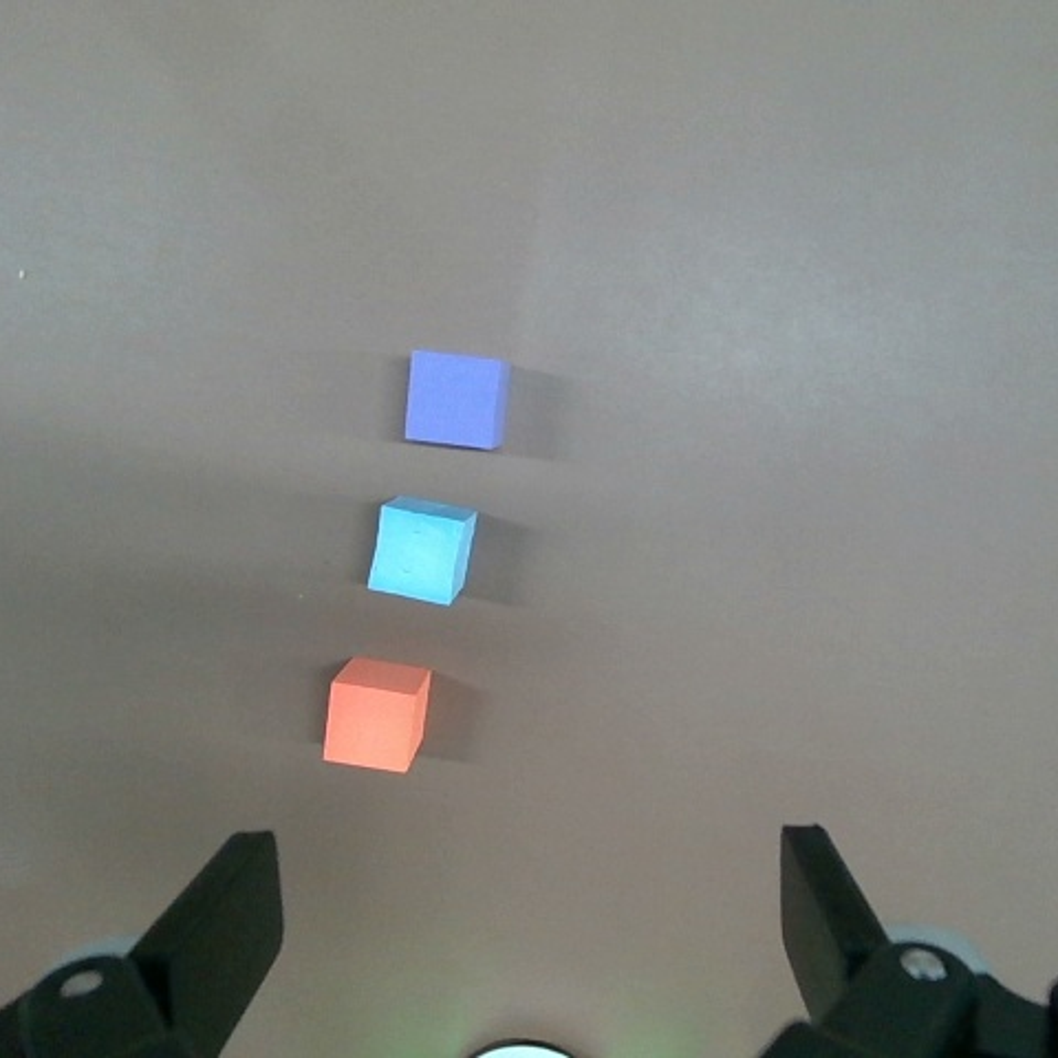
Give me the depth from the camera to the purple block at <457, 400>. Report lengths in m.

0.574 m.

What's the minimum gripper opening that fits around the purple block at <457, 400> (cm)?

6.8 cm.

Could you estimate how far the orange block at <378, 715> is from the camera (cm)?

61.2 cm.

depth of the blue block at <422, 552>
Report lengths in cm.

58.9 cm.

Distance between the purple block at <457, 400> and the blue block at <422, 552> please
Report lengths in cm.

10.7 cm.

